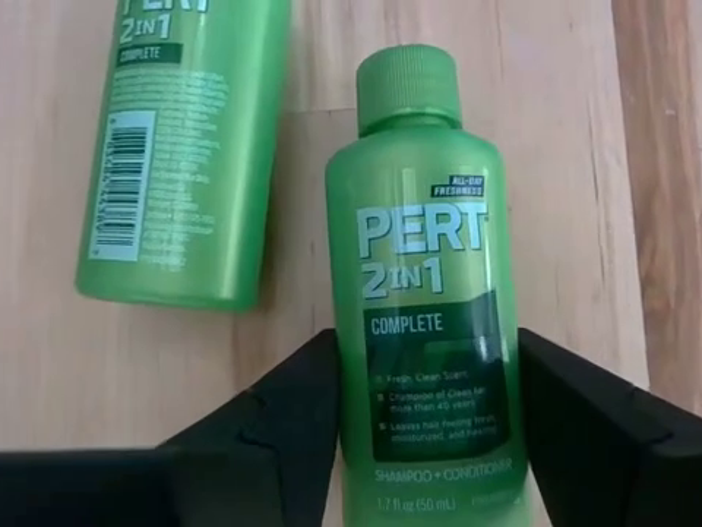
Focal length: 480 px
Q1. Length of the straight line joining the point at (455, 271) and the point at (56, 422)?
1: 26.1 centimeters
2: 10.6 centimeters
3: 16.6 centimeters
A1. 2

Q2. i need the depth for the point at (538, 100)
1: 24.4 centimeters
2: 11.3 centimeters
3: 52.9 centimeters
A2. 2

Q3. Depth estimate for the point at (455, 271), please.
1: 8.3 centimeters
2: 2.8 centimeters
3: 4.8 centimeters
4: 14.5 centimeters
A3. 1

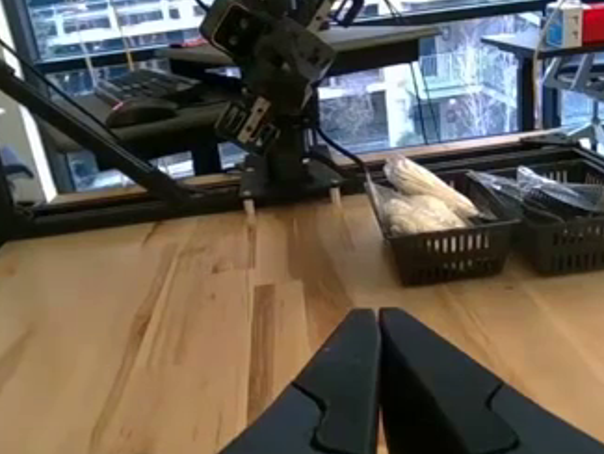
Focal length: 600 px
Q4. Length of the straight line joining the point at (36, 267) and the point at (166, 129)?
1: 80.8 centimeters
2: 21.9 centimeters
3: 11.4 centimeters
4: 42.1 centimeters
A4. 4

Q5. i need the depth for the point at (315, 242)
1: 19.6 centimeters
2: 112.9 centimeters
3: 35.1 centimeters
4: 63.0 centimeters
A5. 4

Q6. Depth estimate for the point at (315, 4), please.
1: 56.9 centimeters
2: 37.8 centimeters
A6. 1

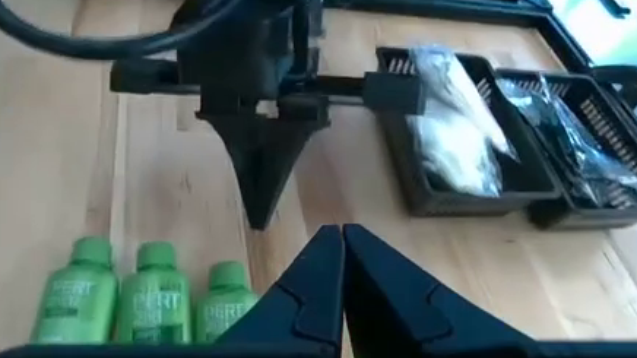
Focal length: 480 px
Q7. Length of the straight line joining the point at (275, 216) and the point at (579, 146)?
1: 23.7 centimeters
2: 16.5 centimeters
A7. 1

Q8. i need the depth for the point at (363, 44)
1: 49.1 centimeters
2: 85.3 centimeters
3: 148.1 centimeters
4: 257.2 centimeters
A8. 1

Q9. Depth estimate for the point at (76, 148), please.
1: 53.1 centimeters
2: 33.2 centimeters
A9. 2

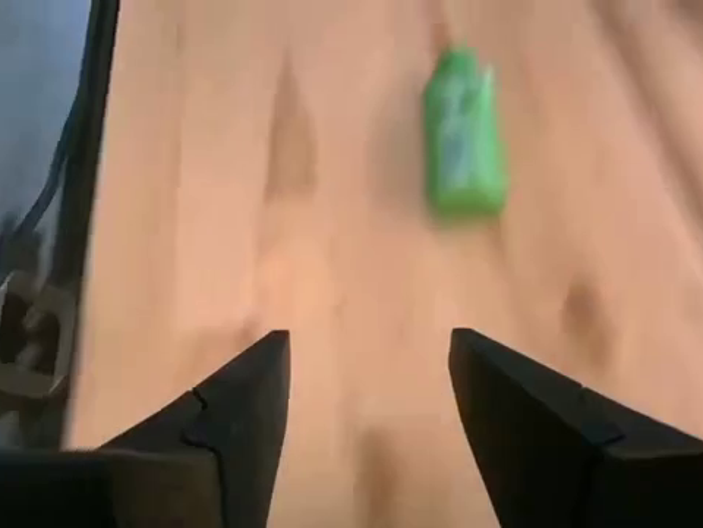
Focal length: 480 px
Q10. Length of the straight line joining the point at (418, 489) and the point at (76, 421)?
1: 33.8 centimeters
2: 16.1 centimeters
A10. 2

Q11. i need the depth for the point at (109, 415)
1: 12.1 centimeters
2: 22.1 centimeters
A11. 2

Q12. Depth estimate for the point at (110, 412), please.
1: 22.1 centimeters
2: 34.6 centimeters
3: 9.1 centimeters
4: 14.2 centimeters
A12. 1

